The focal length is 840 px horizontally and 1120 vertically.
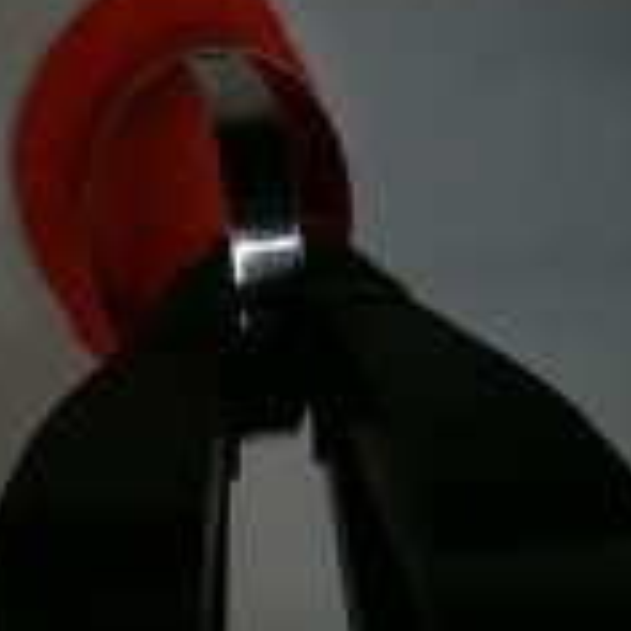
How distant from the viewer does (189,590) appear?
0.072m

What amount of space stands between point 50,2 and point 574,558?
0.152 meters

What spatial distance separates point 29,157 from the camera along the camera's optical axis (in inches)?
7.37

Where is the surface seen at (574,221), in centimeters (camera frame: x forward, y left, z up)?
(23.8, -7.0, 2.0)

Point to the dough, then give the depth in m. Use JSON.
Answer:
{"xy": [114, 189], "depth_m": 0.185}

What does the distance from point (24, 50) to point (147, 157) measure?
3.5 centimetres

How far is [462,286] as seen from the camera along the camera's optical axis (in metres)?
0.233

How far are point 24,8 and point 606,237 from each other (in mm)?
163

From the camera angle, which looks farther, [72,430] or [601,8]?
[601,8]

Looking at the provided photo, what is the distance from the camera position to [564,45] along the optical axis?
22.4 cm

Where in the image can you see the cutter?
[259, 168]

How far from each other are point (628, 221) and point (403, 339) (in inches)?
6.29

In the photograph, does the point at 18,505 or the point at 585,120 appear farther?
the point at 585,120

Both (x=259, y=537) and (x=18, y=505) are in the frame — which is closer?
(x=18, y=505)

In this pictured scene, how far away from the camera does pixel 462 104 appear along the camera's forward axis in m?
0.220

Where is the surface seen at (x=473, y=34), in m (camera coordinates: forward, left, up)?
(0.216, -0.040, 0.054)

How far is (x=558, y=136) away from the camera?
0.230 meters

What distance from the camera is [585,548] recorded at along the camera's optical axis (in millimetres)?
76

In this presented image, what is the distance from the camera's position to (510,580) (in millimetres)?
75
